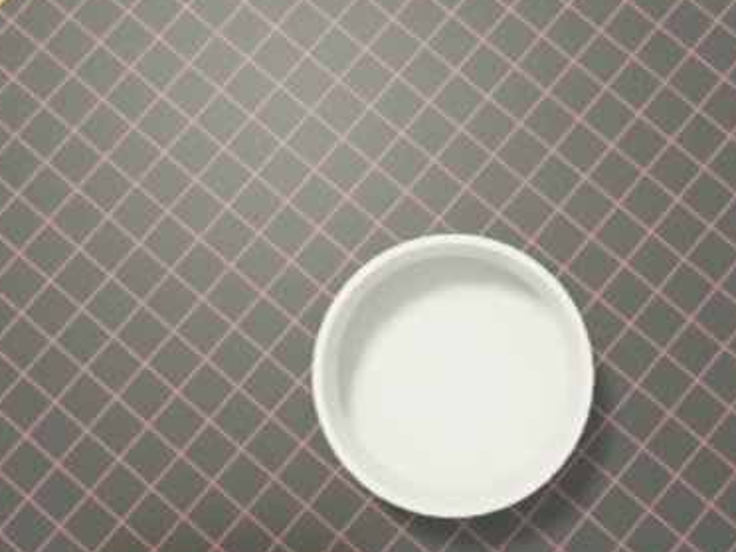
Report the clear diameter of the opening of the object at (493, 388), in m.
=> 0.080 m.
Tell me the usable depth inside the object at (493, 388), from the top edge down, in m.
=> 0.031 m.
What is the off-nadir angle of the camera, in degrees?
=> 7 deg.
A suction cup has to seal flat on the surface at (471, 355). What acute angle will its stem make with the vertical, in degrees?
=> 0 deg.
